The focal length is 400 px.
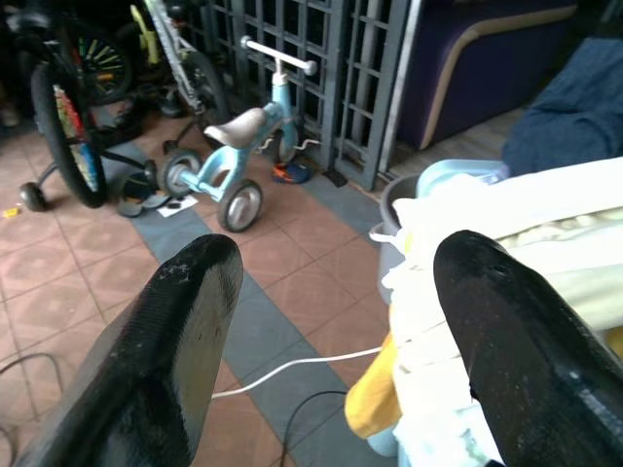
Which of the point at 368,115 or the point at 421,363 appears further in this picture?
the point at 368,115

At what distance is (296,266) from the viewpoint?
1.151 m

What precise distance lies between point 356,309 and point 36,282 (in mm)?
875

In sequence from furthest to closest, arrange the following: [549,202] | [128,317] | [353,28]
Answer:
[353,28] → [549,202] → [128,317]

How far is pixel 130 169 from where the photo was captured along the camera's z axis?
1.436 metres

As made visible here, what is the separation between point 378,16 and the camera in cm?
113.4

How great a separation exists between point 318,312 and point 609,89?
32.97 inches

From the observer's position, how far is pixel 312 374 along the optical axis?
3.051ft

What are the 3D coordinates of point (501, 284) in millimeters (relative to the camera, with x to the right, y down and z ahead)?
(35, 10, 73)

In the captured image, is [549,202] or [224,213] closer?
[549,202]

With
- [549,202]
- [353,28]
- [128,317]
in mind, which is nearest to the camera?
[128,317]

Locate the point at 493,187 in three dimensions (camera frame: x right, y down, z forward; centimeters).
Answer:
(14.2, -3.6, 31.6)

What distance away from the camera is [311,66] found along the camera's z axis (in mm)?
1184

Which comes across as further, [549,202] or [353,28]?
[353,28]

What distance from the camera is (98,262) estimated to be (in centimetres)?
113.5

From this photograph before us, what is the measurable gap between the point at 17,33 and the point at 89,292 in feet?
2.548

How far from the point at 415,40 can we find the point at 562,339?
4.329 ft

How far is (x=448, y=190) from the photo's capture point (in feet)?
1.328

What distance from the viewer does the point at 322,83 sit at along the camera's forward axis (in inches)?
53.66

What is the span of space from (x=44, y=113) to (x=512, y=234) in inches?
45.99

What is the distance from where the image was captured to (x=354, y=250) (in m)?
1.203

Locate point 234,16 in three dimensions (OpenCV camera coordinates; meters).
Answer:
(-0.323, -0.866, 1.578)

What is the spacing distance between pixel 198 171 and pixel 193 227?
201 millimetres
